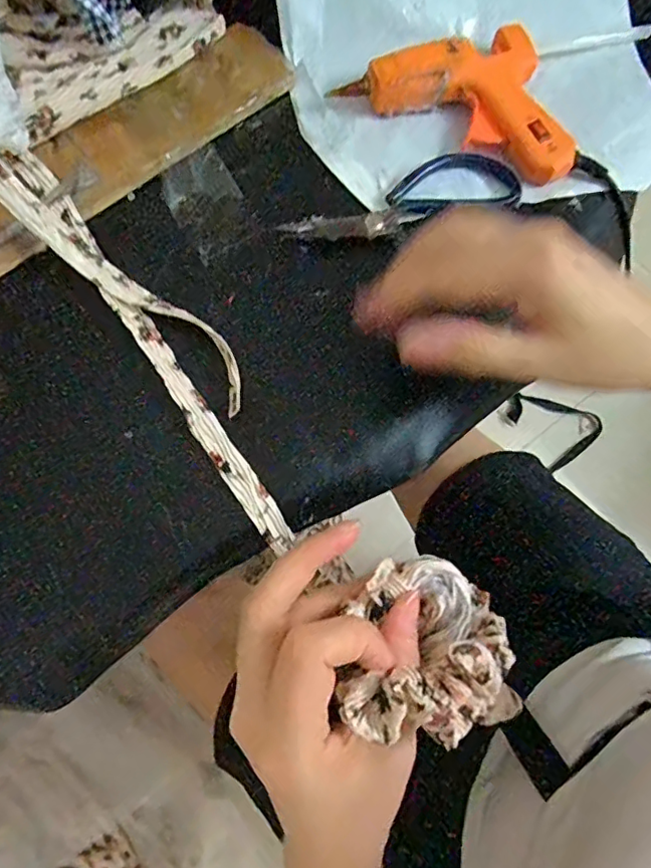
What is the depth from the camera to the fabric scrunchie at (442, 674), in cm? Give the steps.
Edges: (435, 556), (436, 743)
Physical size across the view ≈ 7.8 cm
Size in pixels = √((436 - 435)² + (743 - 556)²) = 187 px
Focal length ≈ 560 px
Distance = focal length · physical size / size in pixels = 560 · 7.8 / 187 = 23.4 cm
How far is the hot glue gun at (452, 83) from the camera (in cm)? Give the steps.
Edges: (369, 63), (576, 154)
Physical size across the view ≈ 15.3 cm
Size in pixels = √((576 - 369)² + (154 - 63)²) = 226 px
Distance = focal length · physical size / size in pixels = 560 · 15.3 / 226 = 37.9 cm
